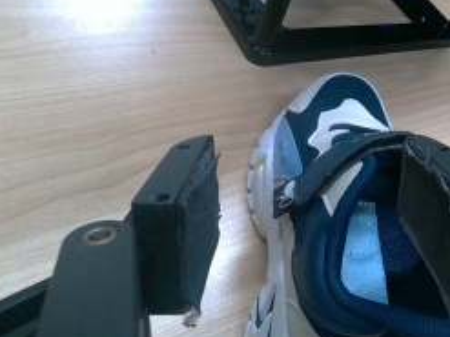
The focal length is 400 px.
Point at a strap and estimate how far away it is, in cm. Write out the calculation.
Pixel: (296, 192)
Edge pixels: (275, 200), (393, 131)
Size in pixels = sqrt((393 - 275)^2 + (200 - 131)^2) = 137 px
Physical size: about 6.1 cm
Distance from the camera = focal length * physical size / size in pixels = 400 * 6.1 / 137 = 17.8 cm
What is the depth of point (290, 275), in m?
0.17
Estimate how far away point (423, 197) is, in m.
0.10
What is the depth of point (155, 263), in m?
0.08
